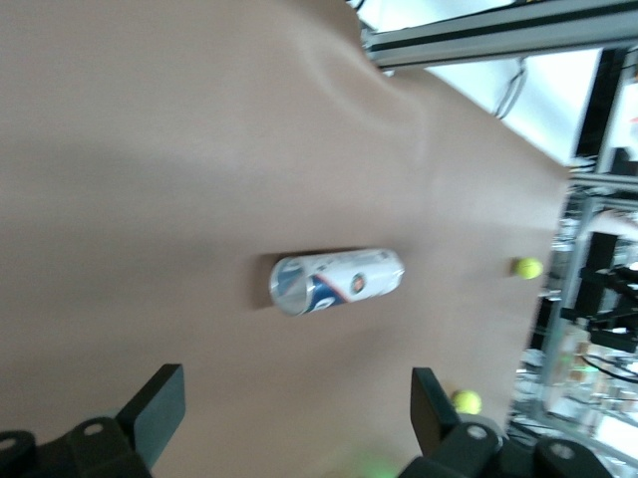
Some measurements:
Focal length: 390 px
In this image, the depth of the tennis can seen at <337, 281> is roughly 52.2cm.
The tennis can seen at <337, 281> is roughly 7.3cm across.
